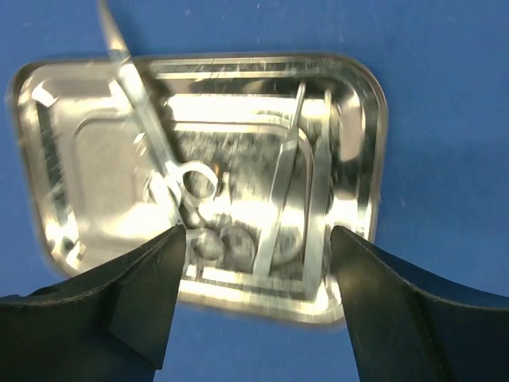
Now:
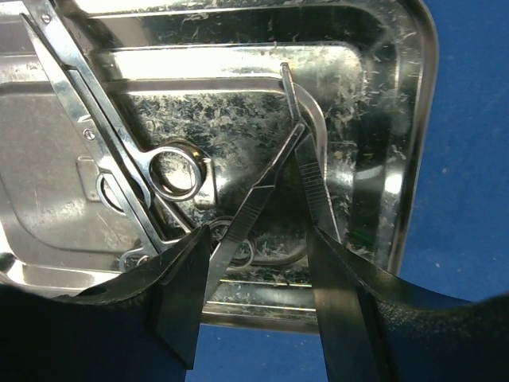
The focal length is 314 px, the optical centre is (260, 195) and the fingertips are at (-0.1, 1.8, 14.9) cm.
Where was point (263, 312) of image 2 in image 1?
[262, 308]
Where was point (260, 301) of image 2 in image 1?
[259, 297]
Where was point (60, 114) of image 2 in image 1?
[126, 139]
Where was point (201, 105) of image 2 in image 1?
[224, 137]
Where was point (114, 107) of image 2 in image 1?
[163, 133]
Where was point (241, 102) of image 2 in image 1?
[252, 136]
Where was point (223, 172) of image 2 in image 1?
[236, 186]
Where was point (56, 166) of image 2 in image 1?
[117, 176]
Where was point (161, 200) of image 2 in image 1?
[187, 204]
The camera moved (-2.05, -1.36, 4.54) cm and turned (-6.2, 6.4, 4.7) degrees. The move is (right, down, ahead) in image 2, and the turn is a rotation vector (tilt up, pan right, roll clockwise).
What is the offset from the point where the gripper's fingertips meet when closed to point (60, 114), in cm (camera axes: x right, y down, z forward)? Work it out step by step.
In image 1: (126, 139)
Lens distortion: small, but the parallax is too slight for a reliable depth
Estimated depth ≈ 14.7 cm
Right of the camera ≈ -9.5 cm
Down from the camera ≈ -3.9 cm
Offset = (right, down, depth) - fingertips = (-9.5, -3.9, 14.7) - (-0.1, 1.8, 14.9) = (-9.4, -5.7, -0.2) cm
Between the fingers? no
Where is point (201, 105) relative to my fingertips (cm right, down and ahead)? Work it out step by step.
In image 1: (224, 137)
Lens distortion: small
With the camera's turn undone = (224, 137) rotated by (6.2, -6.4, -4.7) degrees = (180, 104)
Disparity in x = 180 - 201 = -21 px
Pixels from centre = 180 - 260 = -80 px
Depth = (focal length * move right - pixels from centre * move ahead) / disparity = (314 * (-2.05) - (-80) * 4.54) / (-21) = (-643.7 - (-363.2)) / (-21) = -280.5 / (-21) = 13.4 cm
Right of the camera = (x - centre x) * depth / focal length = (201 - 260) * 13.4 / 314 = -2.5 cm
Down from the camera = (y - centre y) * depth / focal length = (105 - 195) * 13.4 / 314 = -3.8 cm
Offset = (right, down, depth) - fingertips = (-2.5, -3.8, 13.4) - (-0.1, 1.8, 14.9) = (-2.4, -5.6, -1.5) cm
Between the fingers? no
